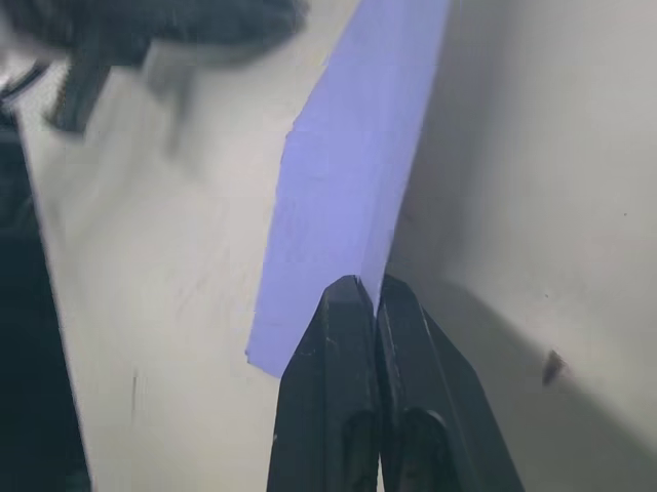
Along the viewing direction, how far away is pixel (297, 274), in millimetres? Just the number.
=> 123
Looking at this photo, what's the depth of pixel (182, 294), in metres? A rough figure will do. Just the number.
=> 0.17
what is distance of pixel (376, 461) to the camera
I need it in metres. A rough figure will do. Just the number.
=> 0.06
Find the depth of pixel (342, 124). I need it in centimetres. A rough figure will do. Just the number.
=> 12
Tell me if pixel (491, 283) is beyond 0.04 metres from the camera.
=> Yes
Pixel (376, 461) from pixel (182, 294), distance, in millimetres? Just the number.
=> 129
